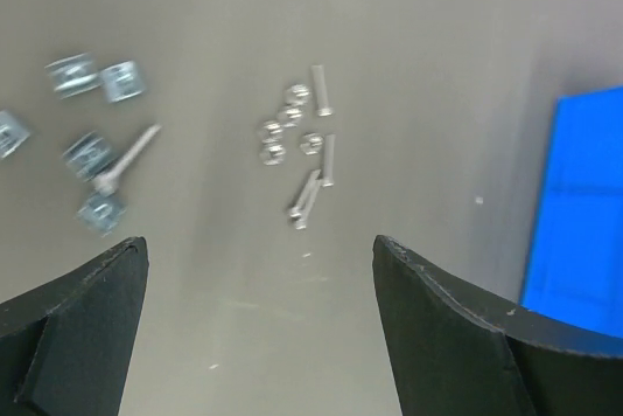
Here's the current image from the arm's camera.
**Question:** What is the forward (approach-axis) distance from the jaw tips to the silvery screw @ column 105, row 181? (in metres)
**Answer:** 0.086 metres

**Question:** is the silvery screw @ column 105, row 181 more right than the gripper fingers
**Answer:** Nope

